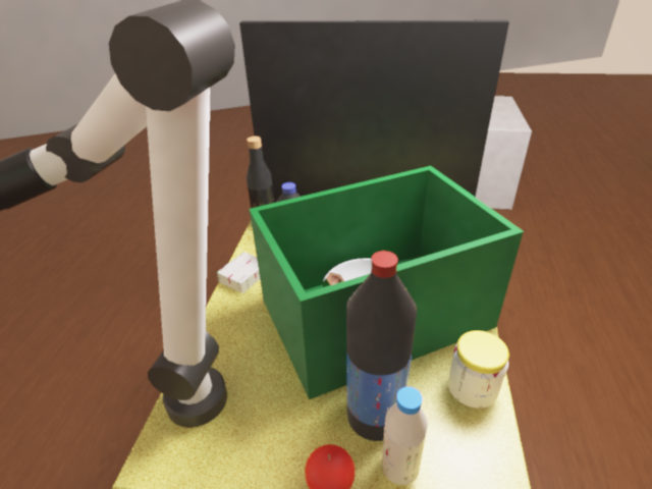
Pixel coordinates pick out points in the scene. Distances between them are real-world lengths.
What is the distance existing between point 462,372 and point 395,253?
360 mm

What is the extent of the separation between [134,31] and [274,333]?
604mm

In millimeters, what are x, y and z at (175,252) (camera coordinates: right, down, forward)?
(-167, 8, 496)

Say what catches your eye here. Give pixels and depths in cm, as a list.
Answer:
- bottle [258,176]: 104.4 cm
- jar [478,369]: 65.4 cm
- box [239,273]: 94.7 cm

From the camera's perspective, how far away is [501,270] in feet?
2.45

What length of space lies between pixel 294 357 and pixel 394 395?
201mm

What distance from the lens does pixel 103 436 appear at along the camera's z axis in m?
1.48

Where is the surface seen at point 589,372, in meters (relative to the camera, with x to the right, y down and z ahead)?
(0.959, 0.466, 1.625)

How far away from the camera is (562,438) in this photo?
4.674ft

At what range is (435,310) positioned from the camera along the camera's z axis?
73.2 centimetres

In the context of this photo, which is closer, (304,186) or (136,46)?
(136,46)

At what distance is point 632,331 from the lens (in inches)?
69.89

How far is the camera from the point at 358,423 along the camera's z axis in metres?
0.66

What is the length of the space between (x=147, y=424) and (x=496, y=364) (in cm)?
54.3

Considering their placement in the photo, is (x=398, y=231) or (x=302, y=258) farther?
(x=398, y=231)

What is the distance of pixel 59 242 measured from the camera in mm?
2391

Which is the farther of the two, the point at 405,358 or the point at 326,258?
the point at 326,258

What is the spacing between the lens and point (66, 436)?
1480 millimetres
